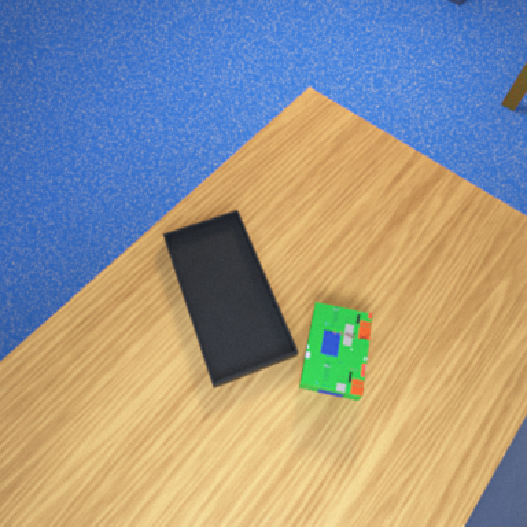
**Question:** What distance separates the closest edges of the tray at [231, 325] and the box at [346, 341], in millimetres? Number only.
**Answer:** 10

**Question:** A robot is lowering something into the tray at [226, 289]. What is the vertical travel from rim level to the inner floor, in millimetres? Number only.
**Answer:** 16

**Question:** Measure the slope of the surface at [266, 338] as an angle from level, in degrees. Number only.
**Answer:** 0

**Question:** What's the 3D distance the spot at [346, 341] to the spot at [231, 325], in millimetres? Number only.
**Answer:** 181

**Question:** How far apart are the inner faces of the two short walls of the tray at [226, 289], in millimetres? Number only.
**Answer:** 264

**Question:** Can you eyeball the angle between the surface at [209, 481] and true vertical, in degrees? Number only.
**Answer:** 90

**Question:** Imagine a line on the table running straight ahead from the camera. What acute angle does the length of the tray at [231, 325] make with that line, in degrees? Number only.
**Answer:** 20

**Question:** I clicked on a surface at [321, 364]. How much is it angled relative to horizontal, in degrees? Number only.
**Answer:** 0

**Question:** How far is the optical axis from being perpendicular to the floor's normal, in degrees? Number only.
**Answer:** 64

